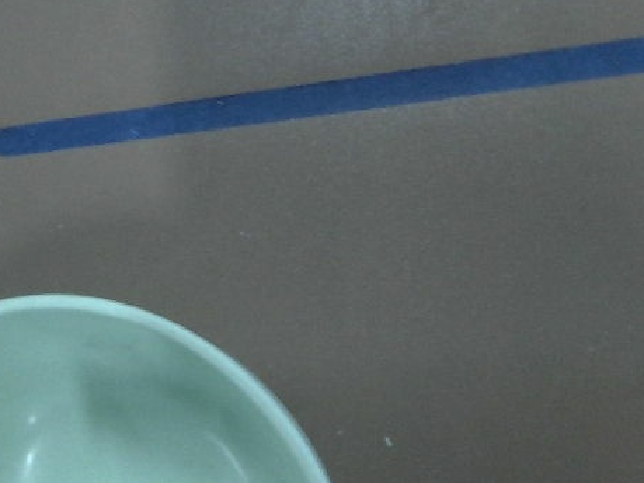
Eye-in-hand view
Query: What's the depth of pixel (x=566, y=20) in this frame?
Result: Pixel (x=566, y=20) sits about 191 millimeters away.
Query: What's the depth of pixel (x=330, y=346) in this frame?
Result: Pixel (x=330, y=346) sits about 187 millimeters away.
Query: What's the depth of pixel (x=456, y=325) in this frame?
Result: Pixel (x=456, y=325) sits about 185 millimeters away.
Query: What's the depth of pixel (x=463, y=61) in this frame?
Result: Pixel (x=463, y=61) sits about 192 millimeters away.
Query: What's the depth of pixel (x=128, y=464) in this frame?
Result: Pixel (x=128, y=464) sits about 180 millimeters away.
Query: What's the depth of pixel (x=190, y=414) in this frame?
Result: Pixel (x=190, y=414) sits about 183 millimeters away.
